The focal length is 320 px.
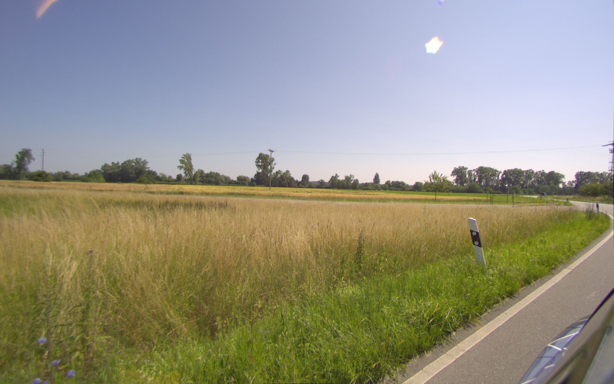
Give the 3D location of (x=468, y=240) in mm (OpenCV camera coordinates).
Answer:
(4592, 1382, 8814)

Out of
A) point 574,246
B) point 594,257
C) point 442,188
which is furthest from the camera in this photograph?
point 442,188

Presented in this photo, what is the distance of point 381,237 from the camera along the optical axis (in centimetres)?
708

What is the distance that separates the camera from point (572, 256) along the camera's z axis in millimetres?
7493

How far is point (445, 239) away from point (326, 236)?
3.13 meters

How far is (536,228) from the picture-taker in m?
13.2

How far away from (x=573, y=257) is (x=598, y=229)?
6.96 meters

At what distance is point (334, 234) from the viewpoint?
676 cm

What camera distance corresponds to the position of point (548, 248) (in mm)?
7223

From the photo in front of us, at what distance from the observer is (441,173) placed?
147ft

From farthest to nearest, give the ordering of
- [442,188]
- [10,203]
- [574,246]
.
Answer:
[442,188]
[10,203]
[574,246]

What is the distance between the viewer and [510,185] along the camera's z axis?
2124 inches

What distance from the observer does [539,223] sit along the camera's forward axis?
13.1 meters

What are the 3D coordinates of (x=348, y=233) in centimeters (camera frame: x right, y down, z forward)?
(106, 101, 735)

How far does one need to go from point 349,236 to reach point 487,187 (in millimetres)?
47673

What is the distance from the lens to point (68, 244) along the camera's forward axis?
4119 mm

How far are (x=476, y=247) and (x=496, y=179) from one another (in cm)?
2525

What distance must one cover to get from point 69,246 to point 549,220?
59.2 feet

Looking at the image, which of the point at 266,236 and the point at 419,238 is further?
the point at 419,238

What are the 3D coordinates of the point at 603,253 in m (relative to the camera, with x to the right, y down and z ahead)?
(7.43, 1.55, 7.84)

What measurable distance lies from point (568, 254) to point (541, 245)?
0.57 m

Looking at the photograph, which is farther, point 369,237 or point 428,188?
point 428,188

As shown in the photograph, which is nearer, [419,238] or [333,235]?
[333,235]
